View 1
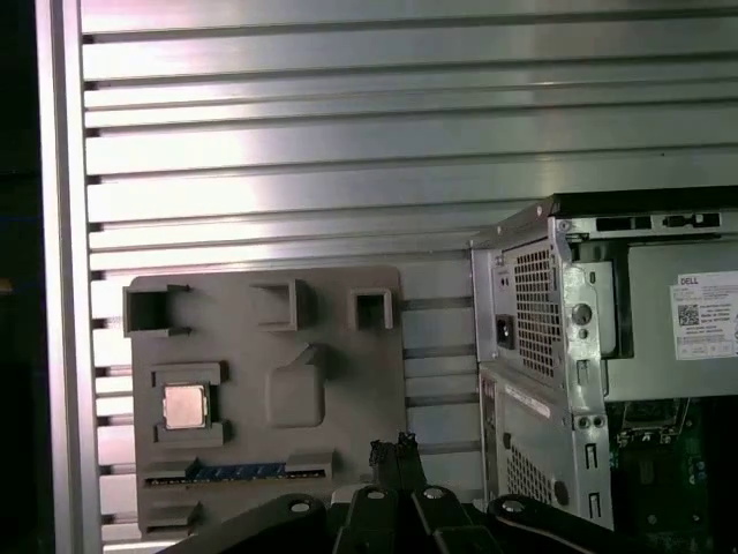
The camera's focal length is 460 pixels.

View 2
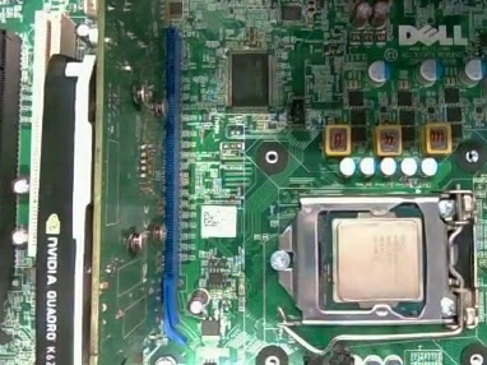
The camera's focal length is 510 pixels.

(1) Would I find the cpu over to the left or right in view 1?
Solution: left
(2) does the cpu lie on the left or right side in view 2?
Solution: right
